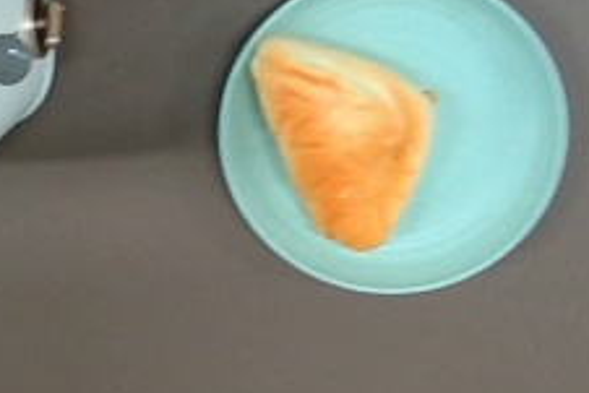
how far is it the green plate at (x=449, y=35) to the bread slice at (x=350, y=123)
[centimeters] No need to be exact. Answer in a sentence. Measured point to point, the green plate at (x=449, y=35) and the bread slice at (x=350, y=123) are 8 centimeters apart.
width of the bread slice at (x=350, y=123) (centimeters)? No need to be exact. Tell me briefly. Width-wise, the bread slice at (x=350, y=123) comes in at 10 centimeters.
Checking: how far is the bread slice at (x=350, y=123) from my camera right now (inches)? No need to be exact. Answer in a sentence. The range from the camera to the bread slice at (x=350, y=123) is 22 inches.
